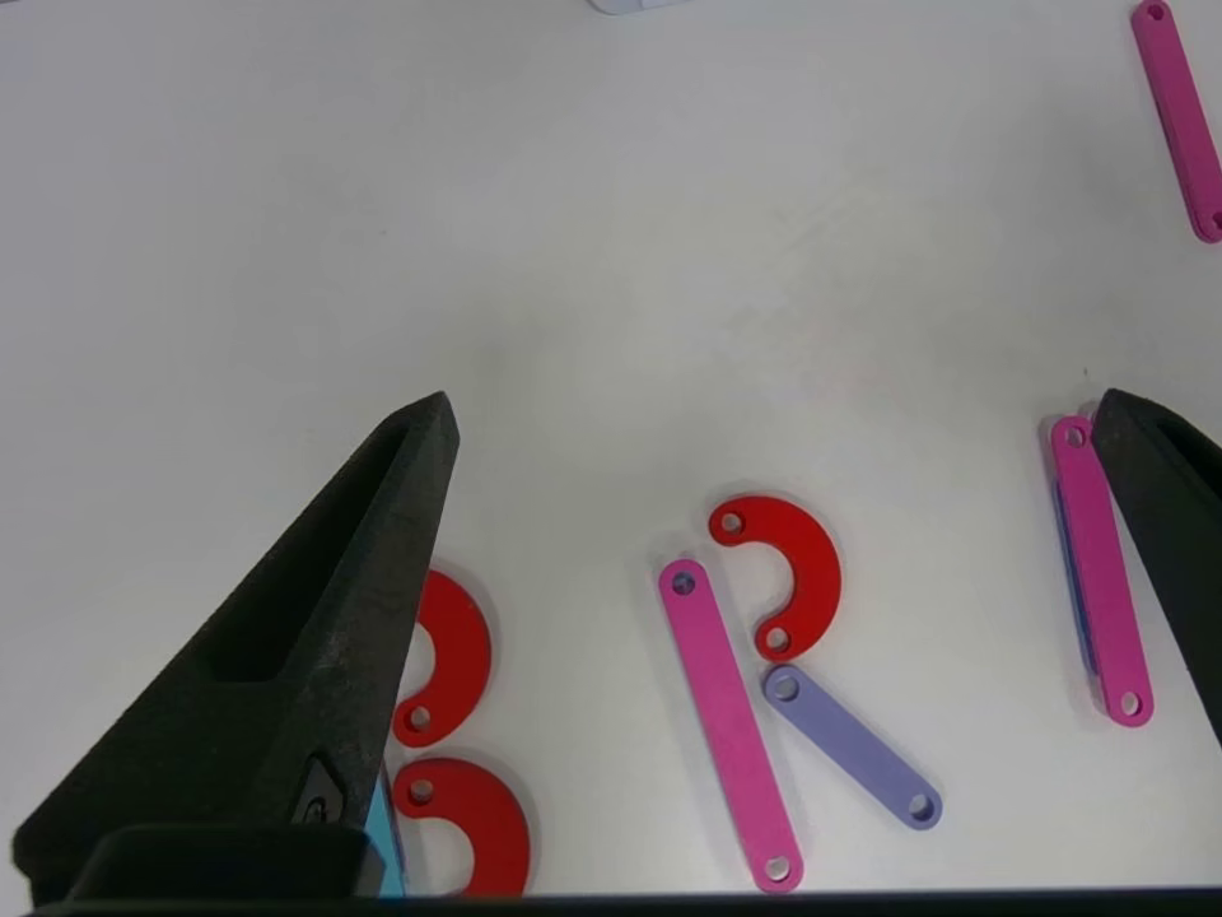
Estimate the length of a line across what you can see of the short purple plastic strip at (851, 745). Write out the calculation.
Physical span ≈ 9.0 cm
Endpoints: (769, 672), (937, 822)
Apparent span = sqrt((937 - 769)^2 + (822 - 672)^2) = 225 px
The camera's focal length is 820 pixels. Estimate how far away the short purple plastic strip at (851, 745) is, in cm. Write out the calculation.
Distance from the camera = focal length * physical span / apparent span = 820 * 9.0 / 225 = 32.8 cm
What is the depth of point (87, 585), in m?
0.316
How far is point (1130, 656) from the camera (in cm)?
33.8
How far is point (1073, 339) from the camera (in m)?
0.373
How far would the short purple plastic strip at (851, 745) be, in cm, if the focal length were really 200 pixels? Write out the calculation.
Distance from the camera = focal length * physical span / apparent span = 200 * 9.0 / 225 = 8.0 cm
